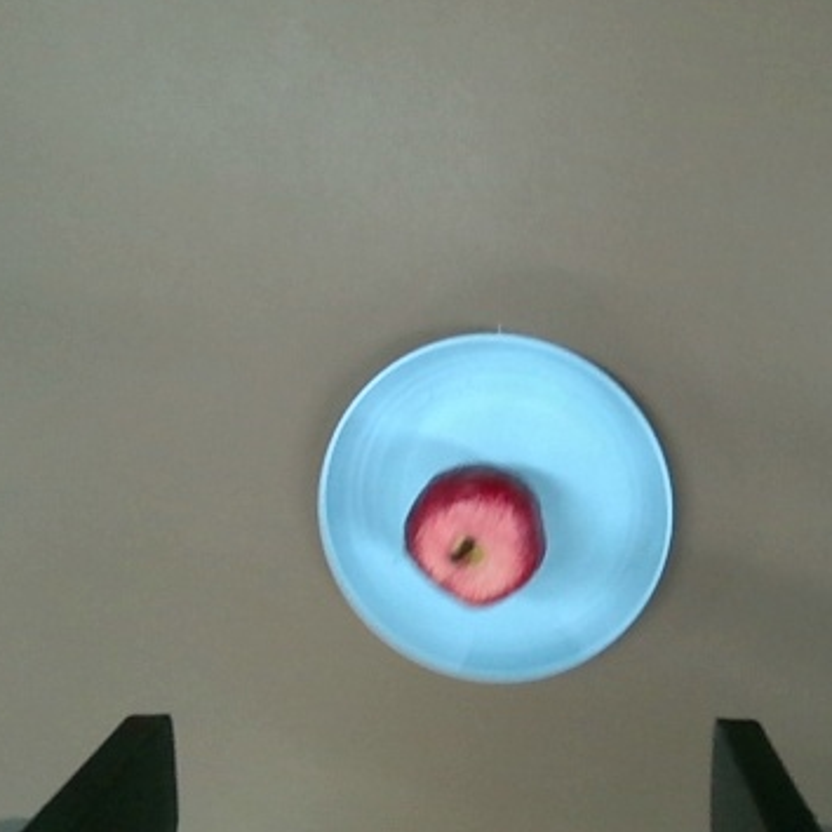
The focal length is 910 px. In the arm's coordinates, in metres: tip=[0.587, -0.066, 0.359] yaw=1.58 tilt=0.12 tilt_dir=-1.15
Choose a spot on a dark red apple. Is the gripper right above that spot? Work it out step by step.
Dark red apple: at (475, 537)
Where the gripper would land: (551, 452)
Error right in the picture ≈ -0.033 m
Error up in the picture ≈ -0.030 m
Picture right, in the arm's axes = (cos(yaw), sin(yaw)) = (cos(1.58), sin(1.58)) = (-0.009, 1.000)
Picture up, in the arm's axes = (-sin(yaw), cos(yaw)) = (-1.000, -0.009)
Move = error right × picture right + error up × picture up = -0.033 × (-0.009, 1.000) + (-0.030) × (-1.000, -0.009) = (0.030, -0.033) m
Target = tip + move = (0.587, -0.066) + (0.030, -0.033) = (0.617, -0.099) m
Length of the move = √(0.030² + (-0.033)²) = 0.045 m
Lined up (within 0.02 m)? 0.045 ≥ 0.02, so no
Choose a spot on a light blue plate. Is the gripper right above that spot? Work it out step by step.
Light blue plate: at (518, 405)
Where the gripper would land: (551, 452)
Error right in the picture ≈ -0.018 m
Error up in the picture ≈ 0.027 m
Picture right, in the arm's axes = (cos(yaw), sin(yaw)) = (cos(1.58), sin(1.58)) = (-0.009, 1.000)
Picture up, in the arm's axes = (-sin(yaw), cos(yaw)) = (-1.000, -0.009)
Move = error right × picture right + error up × picture up = -0.018 × (-0.009, 1.000) + 0.027 × (-1.000, -0.009) = (-0.027, -0.018) m
Target = tip + move = (0.587, -0.066) + (-0.027, -0.018) = (0.560, -0.084) m
Length of the move = √((-0.027)² + (-0.018)²) = 0.032 m
Lined up (within 0.02 m)? 0.032 ≥ 0.02, so no
